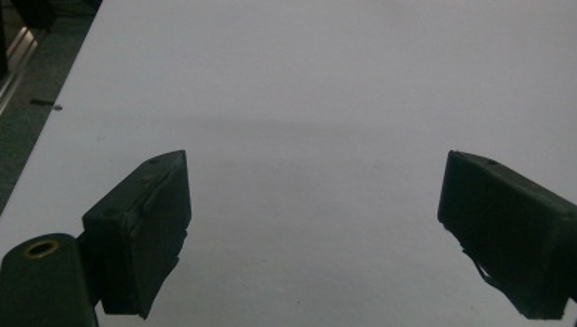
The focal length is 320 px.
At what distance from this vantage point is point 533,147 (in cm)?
18.7

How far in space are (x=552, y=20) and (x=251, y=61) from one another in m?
0.27

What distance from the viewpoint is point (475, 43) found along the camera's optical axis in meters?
0.24

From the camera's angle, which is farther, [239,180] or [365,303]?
[239,180]

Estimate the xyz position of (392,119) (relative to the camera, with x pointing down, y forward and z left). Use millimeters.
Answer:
(-25, 187, -60)

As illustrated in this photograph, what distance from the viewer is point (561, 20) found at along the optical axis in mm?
285

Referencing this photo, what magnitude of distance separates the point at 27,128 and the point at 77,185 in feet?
3.31

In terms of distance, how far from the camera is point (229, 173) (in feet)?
0.51

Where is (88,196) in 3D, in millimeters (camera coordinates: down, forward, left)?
(15, 139, 88)

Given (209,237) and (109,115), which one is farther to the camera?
(109,115)

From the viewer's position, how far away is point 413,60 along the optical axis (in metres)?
0.22

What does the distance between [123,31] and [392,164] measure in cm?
18.4

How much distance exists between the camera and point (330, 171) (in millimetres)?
162

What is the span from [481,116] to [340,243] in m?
0.13

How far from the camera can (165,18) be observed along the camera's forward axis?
216mm

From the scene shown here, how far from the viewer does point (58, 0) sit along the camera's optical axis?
1091mm

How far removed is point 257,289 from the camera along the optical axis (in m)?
0.13

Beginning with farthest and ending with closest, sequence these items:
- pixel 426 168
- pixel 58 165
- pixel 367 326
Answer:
pixel 426 168, pixel 58 165, pixel 367 326

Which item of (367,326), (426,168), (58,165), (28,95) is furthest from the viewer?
(28,95)

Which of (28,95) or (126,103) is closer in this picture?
(126,103)

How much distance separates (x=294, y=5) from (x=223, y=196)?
0.17 metres

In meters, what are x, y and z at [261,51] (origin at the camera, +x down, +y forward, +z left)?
(-0.073, 0.209, 0.017)

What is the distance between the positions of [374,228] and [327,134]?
0.184 feet
